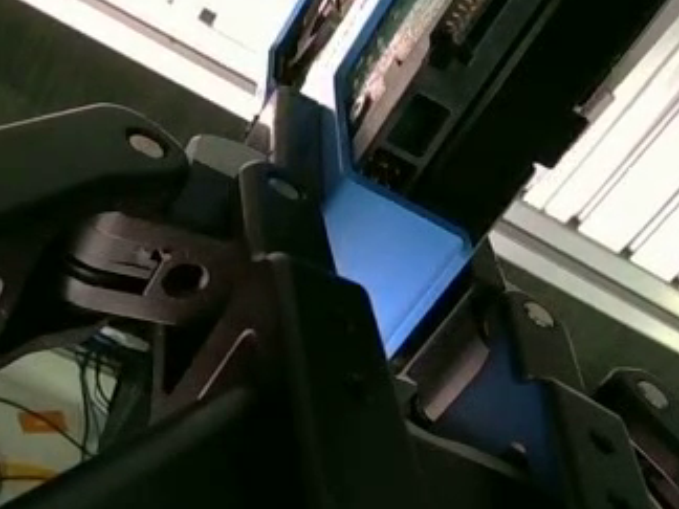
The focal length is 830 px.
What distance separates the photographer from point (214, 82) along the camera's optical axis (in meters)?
0.44

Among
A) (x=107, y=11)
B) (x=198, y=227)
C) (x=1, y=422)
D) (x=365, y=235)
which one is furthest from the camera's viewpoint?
(x=1, y=422)

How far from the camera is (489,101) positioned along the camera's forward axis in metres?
0.12

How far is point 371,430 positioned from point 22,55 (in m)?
1.32

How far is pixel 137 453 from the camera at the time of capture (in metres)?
0.07

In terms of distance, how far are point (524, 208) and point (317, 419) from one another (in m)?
0.42

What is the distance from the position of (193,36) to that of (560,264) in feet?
0.82

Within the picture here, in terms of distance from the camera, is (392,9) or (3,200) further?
(392,9)

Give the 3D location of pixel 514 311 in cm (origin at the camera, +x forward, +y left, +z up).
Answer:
(12.6, -2.6, -0.8)

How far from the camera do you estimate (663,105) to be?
452 millimetres

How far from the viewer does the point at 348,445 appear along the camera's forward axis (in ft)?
0.25

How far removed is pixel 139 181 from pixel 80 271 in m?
0.01

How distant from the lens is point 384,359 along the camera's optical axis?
0.300 ft

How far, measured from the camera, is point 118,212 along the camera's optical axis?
103 millimetres

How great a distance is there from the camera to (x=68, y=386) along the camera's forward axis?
1425 mm

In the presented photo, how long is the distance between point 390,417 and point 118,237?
44 mm

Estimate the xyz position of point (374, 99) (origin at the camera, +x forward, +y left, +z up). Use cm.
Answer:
(14.1, -0.6, 2.6)

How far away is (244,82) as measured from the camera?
44.6cm

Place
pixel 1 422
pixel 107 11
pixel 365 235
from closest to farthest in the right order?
pixel 365 235, pixel 107 11, pixel 1 422

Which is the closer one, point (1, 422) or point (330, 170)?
point (330, 170)

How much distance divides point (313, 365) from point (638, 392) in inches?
2.38

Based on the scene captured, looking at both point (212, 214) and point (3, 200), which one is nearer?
point (3, 200)

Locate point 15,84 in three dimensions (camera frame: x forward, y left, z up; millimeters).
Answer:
(1285, 514, 270)
